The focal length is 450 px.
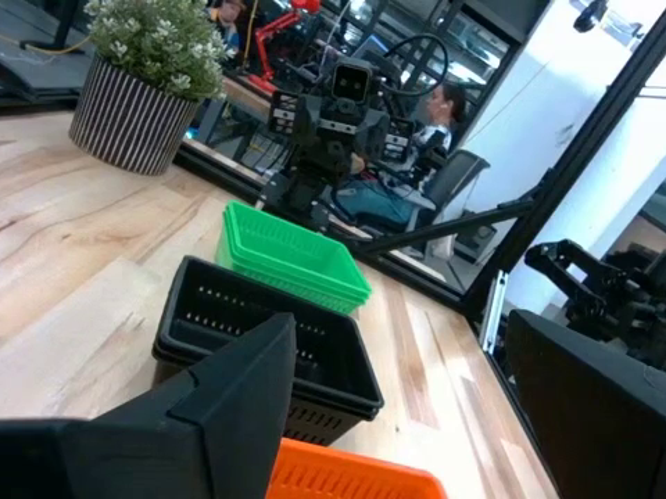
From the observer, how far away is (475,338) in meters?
0.750

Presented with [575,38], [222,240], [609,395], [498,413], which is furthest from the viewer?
[575,38]

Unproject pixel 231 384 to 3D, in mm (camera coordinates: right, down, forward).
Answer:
(-16, 21, 70)

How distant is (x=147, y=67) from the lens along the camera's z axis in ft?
1.819

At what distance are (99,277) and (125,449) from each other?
1.262 feet

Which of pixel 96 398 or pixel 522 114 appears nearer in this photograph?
pixel 96 398

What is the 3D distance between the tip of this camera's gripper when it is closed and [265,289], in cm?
28.0

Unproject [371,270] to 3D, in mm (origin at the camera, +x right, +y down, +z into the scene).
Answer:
(67, 37, 778)

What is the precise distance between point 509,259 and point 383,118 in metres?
0.394

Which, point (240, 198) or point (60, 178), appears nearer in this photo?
point (60, 178)

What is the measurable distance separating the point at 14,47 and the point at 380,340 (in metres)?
4.137

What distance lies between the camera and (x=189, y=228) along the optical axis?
560 mm

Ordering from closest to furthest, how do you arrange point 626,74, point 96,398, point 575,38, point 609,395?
1. point 609,395
2. point 96,398
3. point 626,74
4. point 575,38

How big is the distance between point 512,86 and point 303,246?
424.9 cm

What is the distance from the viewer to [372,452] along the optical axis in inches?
14.53

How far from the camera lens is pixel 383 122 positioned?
0.563 meters

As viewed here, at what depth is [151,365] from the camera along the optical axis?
0.331 metres

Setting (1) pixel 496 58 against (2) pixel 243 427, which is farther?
(1) pixel 496 58

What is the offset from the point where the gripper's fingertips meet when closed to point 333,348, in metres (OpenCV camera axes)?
(-0.016, 0.066, 0.283)

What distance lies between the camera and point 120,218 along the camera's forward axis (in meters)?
0.492

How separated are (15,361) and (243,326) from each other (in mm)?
154

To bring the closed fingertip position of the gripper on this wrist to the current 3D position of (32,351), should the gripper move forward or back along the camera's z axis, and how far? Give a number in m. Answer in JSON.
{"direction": "forward", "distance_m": 0.181}

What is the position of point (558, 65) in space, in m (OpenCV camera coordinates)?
(2.078, -1.695, 4.009)

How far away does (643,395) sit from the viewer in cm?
6.0

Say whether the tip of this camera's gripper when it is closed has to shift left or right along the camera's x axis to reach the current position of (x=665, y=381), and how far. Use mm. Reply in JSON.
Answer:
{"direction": "right", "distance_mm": 34}

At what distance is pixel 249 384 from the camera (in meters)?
0.075

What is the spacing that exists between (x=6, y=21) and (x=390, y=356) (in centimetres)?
491.9
